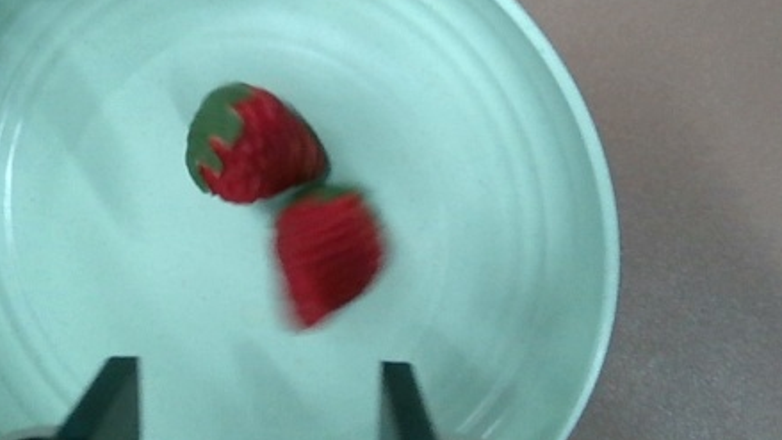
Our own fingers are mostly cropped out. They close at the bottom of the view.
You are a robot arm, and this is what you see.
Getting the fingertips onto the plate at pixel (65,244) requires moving 0.063 m to the left, 0.031 m up and 0.053 m forward.
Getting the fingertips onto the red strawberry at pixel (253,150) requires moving 0.002 m to the left, 0.063 m up and 0.014 m forward.
